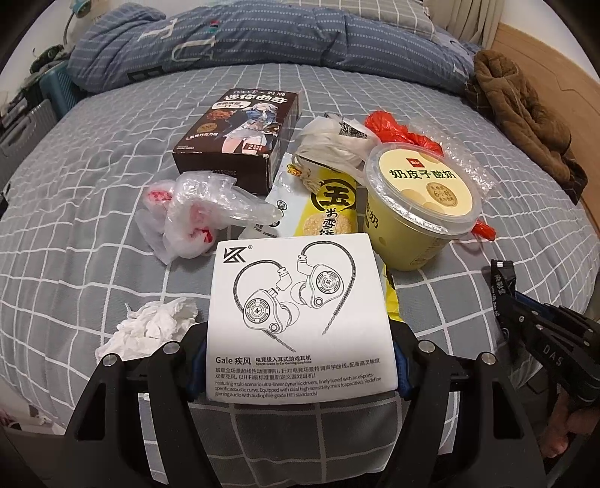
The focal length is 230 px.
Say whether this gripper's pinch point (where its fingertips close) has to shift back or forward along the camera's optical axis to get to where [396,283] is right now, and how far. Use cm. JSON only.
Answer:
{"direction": "forward", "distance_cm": 2.3}

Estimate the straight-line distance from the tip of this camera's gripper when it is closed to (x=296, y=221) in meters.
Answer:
0.076

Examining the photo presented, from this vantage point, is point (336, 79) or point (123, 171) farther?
point (336, 79)

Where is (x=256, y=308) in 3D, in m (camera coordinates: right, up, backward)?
(-0.015, -0.023, -0.083)

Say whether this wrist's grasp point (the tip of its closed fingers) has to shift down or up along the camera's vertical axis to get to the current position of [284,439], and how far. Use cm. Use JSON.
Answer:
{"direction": "down", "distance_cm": 7.4}

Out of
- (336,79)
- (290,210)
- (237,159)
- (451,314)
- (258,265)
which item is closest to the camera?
(258,265)

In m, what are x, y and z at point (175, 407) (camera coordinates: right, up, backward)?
(-0.034, -0.045, -0.046)

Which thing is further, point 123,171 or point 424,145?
point 123,171

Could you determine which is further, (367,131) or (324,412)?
(367,131)

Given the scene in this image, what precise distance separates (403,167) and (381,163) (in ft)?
0.052

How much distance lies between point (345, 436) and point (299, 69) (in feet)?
2.422

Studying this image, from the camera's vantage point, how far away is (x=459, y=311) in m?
0.139

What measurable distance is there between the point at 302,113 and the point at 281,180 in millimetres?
176

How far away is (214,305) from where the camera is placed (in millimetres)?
83

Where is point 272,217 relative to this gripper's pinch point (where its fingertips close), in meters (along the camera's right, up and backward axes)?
(-0.017, 0.055, -0.024)

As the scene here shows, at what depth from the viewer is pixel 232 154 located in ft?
0.535

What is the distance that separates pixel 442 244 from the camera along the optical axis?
0.127m

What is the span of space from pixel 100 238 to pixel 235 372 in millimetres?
185

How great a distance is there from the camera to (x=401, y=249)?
0.141 metres

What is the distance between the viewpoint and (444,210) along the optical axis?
0.113 metres

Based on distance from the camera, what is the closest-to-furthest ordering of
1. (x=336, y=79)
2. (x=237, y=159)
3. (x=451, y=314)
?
(x=451, y=314) → (x=237, y=159) → (x=336, y=79)

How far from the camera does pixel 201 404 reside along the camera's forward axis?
102 millimetres

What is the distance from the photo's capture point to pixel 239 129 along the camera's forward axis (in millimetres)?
181

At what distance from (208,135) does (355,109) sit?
0.279m

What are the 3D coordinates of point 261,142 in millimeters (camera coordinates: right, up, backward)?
(-29, 84, -172)

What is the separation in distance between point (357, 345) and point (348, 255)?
0.121 ft

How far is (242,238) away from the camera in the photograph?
162 mm
